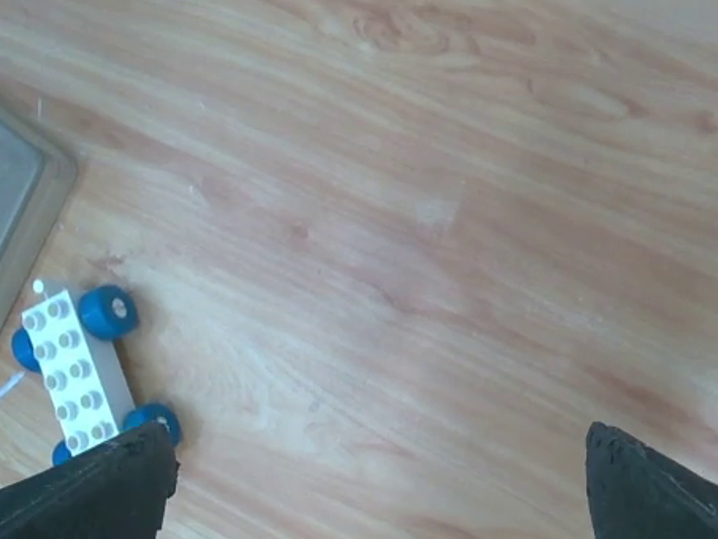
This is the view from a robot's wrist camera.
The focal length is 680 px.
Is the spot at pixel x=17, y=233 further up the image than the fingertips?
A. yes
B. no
A
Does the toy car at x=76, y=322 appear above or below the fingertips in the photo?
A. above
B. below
A
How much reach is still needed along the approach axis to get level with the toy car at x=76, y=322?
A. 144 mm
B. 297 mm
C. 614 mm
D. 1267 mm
A
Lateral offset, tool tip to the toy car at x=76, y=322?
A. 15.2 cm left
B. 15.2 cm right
A
